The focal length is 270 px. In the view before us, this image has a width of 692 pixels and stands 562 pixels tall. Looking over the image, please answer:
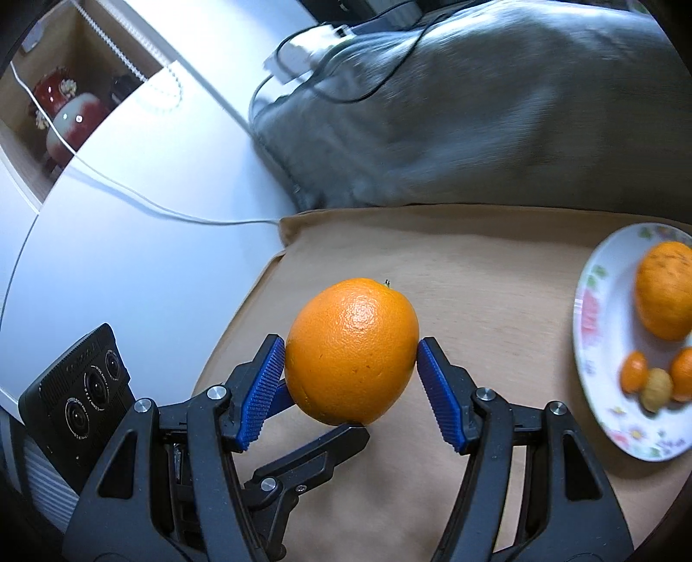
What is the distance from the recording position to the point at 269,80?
33.0 centimetres

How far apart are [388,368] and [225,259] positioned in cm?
35.6

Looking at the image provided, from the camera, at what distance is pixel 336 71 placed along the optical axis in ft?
0.67

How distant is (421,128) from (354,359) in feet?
0.66

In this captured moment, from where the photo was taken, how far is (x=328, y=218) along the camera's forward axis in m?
0.39

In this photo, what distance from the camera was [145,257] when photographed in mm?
294

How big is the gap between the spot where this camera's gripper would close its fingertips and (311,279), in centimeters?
24.0

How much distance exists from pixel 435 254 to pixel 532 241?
0.332ft

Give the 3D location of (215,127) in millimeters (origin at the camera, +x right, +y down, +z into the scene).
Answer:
(-204, -224, 330)

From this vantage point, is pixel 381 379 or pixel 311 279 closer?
pixel 381 379

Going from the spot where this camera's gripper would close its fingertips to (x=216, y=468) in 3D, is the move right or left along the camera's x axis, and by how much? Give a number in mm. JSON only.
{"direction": "left", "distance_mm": 31}

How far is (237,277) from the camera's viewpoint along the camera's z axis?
1.321 ft

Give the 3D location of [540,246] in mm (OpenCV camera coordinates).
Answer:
(172, -24, 192)

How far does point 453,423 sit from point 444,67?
0.22 m

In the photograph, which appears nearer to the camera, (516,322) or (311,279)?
(516,322)

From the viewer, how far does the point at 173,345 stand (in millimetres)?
334

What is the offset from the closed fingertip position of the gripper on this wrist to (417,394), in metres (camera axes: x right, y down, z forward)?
(0.055, 0.062, 0.066)

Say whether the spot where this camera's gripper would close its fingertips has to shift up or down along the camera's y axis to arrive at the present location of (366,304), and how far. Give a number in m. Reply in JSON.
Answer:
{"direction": "up", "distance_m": 0.023}

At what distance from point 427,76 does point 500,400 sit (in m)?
0.22

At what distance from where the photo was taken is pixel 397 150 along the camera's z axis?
0.781 feet

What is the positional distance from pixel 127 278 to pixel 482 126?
1.452ft

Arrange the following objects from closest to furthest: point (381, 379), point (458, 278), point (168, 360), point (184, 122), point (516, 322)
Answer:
point (381, 379) → point (516, 322) → point (458, 278) → point (184, 122) → point (168, 360)

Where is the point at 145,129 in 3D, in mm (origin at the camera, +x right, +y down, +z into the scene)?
(-288, -204, 255)

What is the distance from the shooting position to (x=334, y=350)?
0.10 metres

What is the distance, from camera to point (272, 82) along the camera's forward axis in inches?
13.11

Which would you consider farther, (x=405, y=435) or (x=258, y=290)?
(x=258, y=290)

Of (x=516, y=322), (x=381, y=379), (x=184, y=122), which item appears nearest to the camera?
(x=381, y=379)
